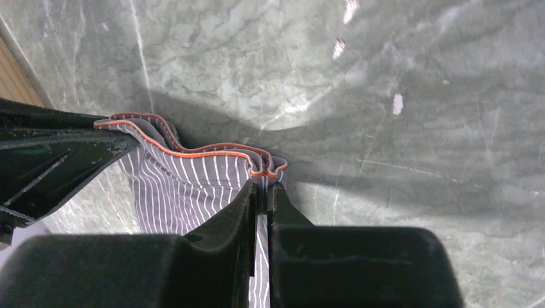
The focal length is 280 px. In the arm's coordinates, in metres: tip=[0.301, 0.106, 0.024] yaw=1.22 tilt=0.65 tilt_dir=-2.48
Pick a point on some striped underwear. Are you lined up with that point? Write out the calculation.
Striped underwear: at (186, 182)
Where the gripper would land, going straight down: (281, 173)
Error right in the picture: about -0.067 m
Error up in the picture: about -0.023 m
Picture right, in the arm's axes = (cos(yaw), sin(yaw)) = (cos(1.22), sin(1.22)) = (0.344, 0.939)
Picture up, in the arm's axes = (-sin(yaw), cos(yaw)) = (-0.939, 0.344)
Move = error right * picture right + error up * picture up = -0.067 * (0.344, 0.939) + (-0.023) * (-0.939, 0.344) = (-0.001, -0.071) m
Goal = tip + move = (0.301, 0.106) + (-0.001, -0.071) = (0.300, 0.035) m
Length of the move = sqrt((-0.001)^2 + (-0.071)^2) = 0.071 m
Lined up (within 0.02 m)? 0.071 >= 0.02, so no
